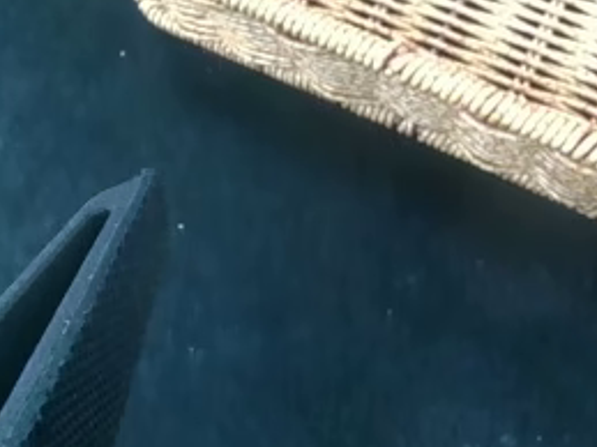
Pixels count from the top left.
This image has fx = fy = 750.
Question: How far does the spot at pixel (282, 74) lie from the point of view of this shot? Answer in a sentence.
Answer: The spot at pixel (282, 74) has a depth from the camera of 27.4 cm.

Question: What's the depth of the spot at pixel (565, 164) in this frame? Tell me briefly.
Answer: The depth of the spot at pixel (565, 164) is 20.2 cm.

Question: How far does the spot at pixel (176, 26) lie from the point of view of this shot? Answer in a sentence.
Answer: Measured from the camera, the spot at pixel (176, 26) is 29.1 cm away.

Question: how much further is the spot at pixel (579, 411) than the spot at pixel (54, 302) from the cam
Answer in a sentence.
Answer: The spot at pixel (579, 411) is more remote from the camera than the spot at pixel (54, 302) by 13.0 cm.

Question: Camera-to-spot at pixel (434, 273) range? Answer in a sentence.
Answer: Along the camera's viewing axis, the spot at pixel (434, 273) is 25.0 cm out.

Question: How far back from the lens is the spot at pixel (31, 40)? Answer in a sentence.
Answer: Looking through the camera, the spot at pixel (31, 40) is about 31.2 cm away.

